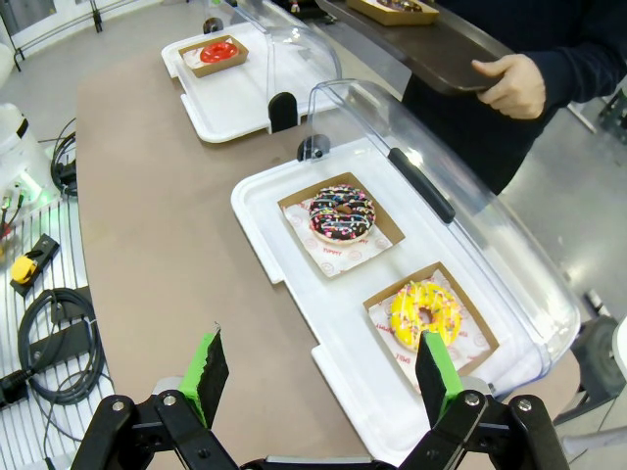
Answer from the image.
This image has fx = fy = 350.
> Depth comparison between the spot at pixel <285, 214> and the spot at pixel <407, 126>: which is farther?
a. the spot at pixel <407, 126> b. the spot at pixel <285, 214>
b
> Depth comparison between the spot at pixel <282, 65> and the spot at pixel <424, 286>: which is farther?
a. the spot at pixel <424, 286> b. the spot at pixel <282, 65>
b
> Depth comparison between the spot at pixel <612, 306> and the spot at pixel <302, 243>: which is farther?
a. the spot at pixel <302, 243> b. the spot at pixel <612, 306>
b
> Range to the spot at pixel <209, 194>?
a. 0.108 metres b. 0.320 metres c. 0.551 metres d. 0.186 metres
c
